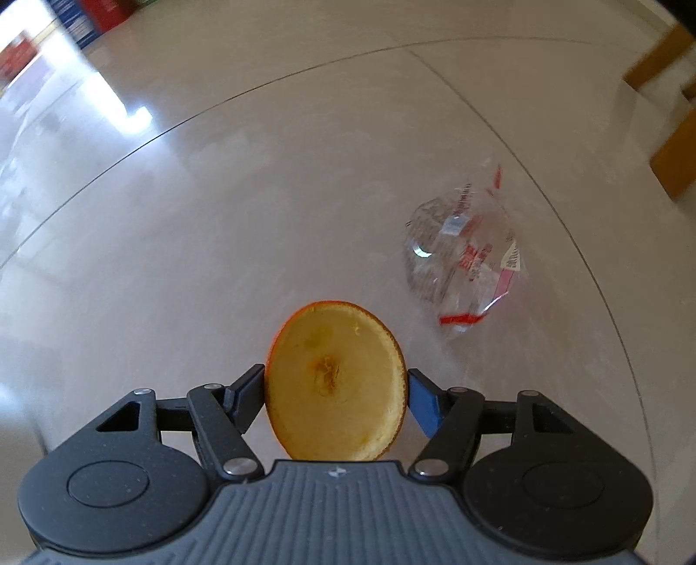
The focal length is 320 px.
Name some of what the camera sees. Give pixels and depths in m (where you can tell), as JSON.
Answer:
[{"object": "crumpled clear plastic wrapper", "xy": [465, 265]}, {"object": "glossy floor tiles", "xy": [244, 209], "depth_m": 0.224}]

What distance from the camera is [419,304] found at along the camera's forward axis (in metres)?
0.20

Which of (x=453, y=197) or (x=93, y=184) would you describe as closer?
(x=453, y=197)

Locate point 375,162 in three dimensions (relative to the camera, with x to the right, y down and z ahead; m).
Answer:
(0.025, -0.101, 0.225)

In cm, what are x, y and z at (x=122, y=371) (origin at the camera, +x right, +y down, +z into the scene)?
(-16.7, 5.6, 20.0)

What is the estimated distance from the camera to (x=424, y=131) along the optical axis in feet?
0.76

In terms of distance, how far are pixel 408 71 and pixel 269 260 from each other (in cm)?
23.4

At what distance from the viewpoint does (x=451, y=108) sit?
23.8cm

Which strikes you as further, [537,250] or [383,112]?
[383,112]

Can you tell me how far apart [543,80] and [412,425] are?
385 mm

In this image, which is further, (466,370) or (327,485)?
(466,370)

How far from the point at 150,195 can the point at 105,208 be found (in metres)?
0.06

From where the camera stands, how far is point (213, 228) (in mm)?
222

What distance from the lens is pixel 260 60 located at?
281mm

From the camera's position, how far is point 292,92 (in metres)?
0.26

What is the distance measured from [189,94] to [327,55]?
0.517 ft

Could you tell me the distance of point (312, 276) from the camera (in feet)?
0.67

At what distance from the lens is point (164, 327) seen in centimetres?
20.5
